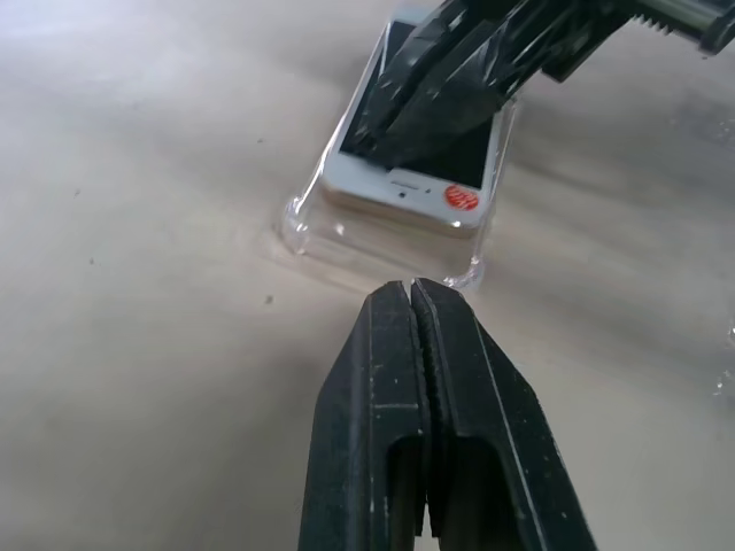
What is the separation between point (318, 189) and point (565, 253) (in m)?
0.082

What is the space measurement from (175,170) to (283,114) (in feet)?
0.151

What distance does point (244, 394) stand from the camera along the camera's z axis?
0.102 meters

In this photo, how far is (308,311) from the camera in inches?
4.74

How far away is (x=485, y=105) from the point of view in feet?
0.434

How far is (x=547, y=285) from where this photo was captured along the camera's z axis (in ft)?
0.447

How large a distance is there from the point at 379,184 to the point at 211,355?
7.0cm

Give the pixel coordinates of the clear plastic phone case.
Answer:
(385, 246)

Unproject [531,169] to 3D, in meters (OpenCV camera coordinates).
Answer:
(0.059, -0.039, 0.164)

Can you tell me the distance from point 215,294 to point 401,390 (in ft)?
0.245

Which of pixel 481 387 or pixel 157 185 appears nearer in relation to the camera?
pixel 481 387

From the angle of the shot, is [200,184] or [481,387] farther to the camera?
[200,184]

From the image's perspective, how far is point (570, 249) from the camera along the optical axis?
5.76 inches

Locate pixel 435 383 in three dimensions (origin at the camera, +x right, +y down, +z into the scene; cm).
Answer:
(0.9, 1.5, 6.3)

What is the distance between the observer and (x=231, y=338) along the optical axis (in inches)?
4.43

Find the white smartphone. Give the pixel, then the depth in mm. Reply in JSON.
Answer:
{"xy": [431, 185], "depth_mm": 141}

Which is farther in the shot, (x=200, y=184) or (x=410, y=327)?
(x=200, y=184)

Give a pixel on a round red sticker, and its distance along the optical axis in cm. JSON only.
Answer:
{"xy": [459, 199], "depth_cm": 13.9}

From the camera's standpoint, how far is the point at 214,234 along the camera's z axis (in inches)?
5.21

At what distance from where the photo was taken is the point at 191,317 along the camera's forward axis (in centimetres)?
11.5
